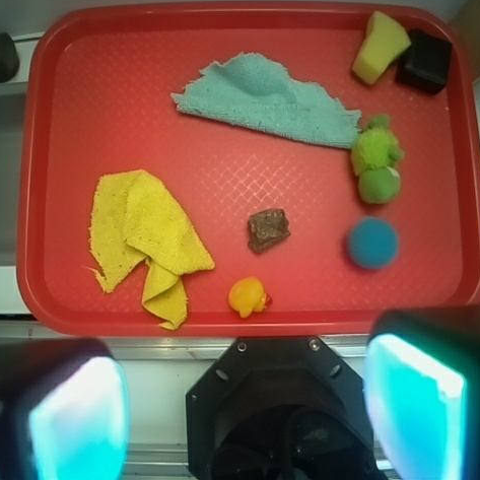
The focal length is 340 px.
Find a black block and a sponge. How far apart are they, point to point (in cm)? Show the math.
Black block: at (424, 63), depth ≈ 28.9 cm
Sponge: at (380, 47), depth ≈ 28.8 cm
Difference in the image plane ≈ 4.4 cm
Depth difference = 28.9 - 28.8 = 0.1 cm
Straight-line distance = √(difference in the image plane² + depth difference²) = √(4.4² + 0.1²) = 4.4 cm
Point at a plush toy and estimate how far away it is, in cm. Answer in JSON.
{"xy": [378, 163], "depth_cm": 27.0}
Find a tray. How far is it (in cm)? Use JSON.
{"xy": [245, 318], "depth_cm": 28.2}
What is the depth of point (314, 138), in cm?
29.9
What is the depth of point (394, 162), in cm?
27.1
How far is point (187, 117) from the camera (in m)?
0.305
